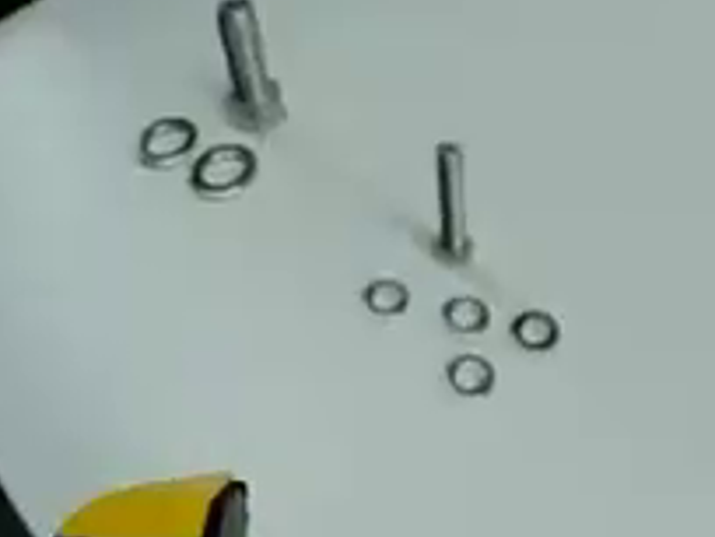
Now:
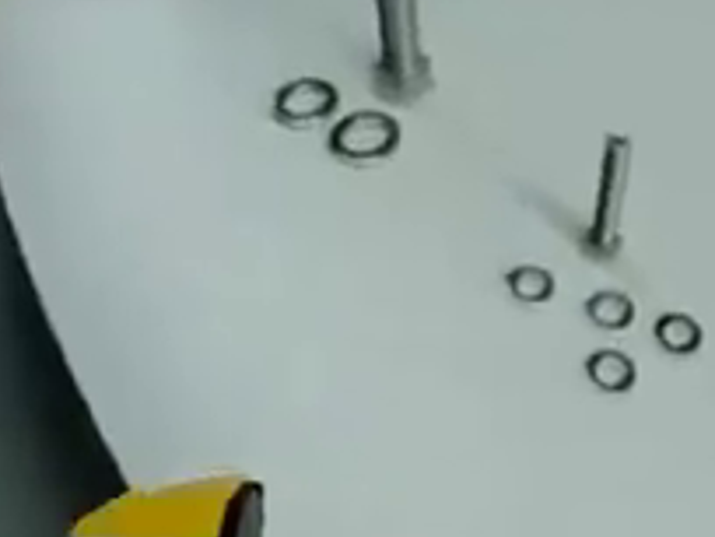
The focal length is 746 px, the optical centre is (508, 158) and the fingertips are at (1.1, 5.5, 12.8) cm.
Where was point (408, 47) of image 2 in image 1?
[257, 77]
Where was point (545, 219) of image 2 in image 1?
[400, 232]
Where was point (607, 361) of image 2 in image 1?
[466, 365]
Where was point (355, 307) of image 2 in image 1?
[222, 339]
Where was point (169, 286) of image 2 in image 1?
[54, 340]
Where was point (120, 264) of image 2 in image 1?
[10, 326]
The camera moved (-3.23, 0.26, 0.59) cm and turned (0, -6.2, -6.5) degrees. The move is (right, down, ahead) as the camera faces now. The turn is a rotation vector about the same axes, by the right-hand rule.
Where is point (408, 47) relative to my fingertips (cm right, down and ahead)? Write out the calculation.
Match in image 1: (257, 77)
Lens distortion: too large to triangulate
Estimated depth ~ 36.5 cm
Right of the camera = (x - centre x) * depth / focal length = (408 - 508) * 36.5 / 746 = -4.9 cm
Down from the camera = (y - centre y) * depth / focal length = (47 - 158) * 36.5 / 746 = -5.4 cm
Offset = (right, down, depth) - fingertips = (-4.9, -5.4, 36.5) - (1.1, 5.5, 12.8) = (-6.0, -10.9, 23.7) cm
Between the fingers? no
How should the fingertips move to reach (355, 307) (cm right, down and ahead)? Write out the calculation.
Match in image 1: (222, 339)
Lens distortion: too large to triangulate
Estimated depth ~ 28.8 cm
Right of the camera ~ -6.1 cm
Down from the camera ~ 5.9 cm
Offset = (right, down, depth) - fingertips = (-6.1, 5.9, 28.8) - (1.1, 5.5, 12.8) = (-7.2, 0.4, 16.0) cm
Between the fingers? no
